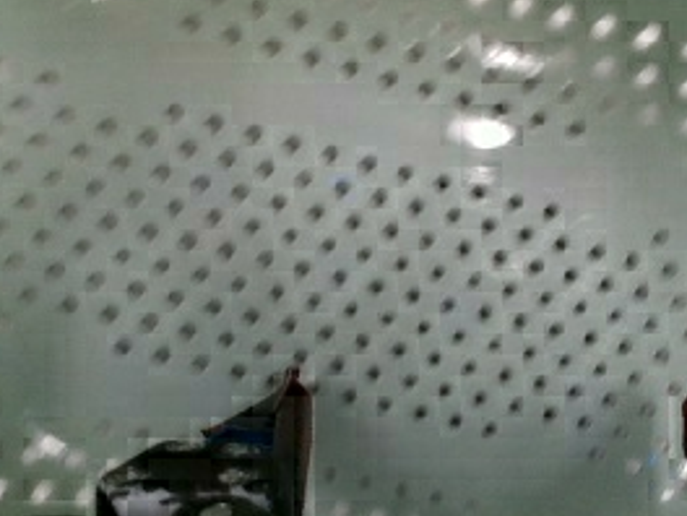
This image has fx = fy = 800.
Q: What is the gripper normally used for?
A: It is normally used for grasping and holding objects.
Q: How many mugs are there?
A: There are no mugs in view.
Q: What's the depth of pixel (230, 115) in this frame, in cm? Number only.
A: 18.2
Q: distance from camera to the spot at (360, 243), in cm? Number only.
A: 18.3
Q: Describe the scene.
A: A pale, shiny surface covered with rows of small dark holes fills most of the view, with bright glare spots on it. A dark, pointed piece with pale patches, probably part of the gripper, sticks up from the bottom edge.
